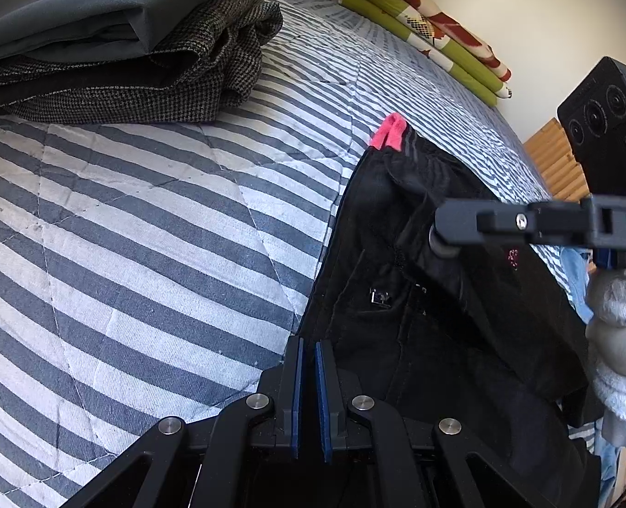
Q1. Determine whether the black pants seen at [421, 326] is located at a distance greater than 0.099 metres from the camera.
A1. yep

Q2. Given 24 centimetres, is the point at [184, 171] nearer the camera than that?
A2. yep

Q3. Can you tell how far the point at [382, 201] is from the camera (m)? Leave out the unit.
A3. 0.193

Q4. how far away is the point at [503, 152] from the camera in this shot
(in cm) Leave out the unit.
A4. 54.3

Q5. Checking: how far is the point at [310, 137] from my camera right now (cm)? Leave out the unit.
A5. 20.0

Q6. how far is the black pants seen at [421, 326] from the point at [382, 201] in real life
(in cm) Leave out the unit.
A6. 8.9

